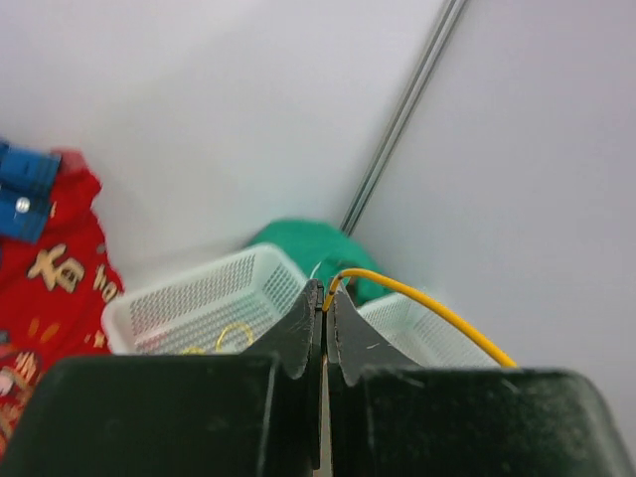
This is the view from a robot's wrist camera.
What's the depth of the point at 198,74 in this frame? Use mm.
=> Approximately 581mm.
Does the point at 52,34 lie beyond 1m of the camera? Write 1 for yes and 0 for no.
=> 0
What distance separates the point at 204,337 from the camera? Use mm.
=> I'd say 727mm.
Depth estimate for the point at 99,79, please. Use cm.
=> 51.3cm from the camera.
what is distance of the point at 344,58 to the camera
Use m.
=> Around 0.706m.
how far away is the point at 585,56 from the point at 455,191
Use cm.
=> The distance is about 31.4cm.
